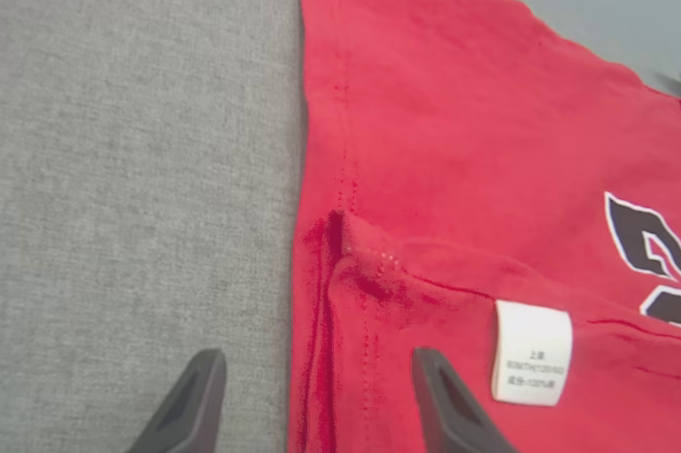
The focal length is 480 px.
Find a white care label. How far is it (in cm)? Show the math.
Pixel: (532, 352)
Endpoints: (529, 405), (535, 306)
Span in the image = √((535 − 529)² + (405 − 306)²) = 99 px
True span ≈ 3.1 cm
Depth = focal length × true span / span in the image = 480 × 3.1 / 99 = 15.0 cm
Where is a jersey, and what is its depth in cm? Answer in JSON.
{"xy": [482, 203], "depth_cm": 17.4}
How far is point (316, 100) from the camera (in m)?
0.164
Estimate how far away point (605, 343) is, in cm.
15.6
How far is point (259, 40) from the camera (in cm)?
17.5
